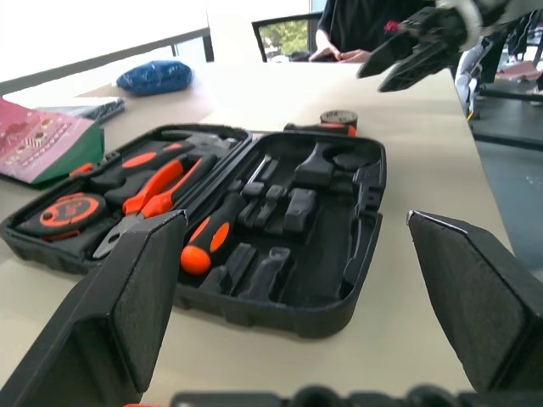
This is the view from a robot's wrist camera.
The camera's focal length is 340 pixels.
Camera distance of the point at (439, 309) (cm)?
It's about 8.4 cm away.
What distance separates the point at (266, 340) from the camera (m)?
That's 0.195 m.
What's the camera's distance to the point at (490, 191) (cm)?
30.4 cm from the camera.
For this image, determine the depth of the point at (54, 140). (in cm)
Depth: 42.0 cm.
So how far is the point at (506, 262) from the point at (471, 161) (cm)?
My estimate is 33.4 cm.
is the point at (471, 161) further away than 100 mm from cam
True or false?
True
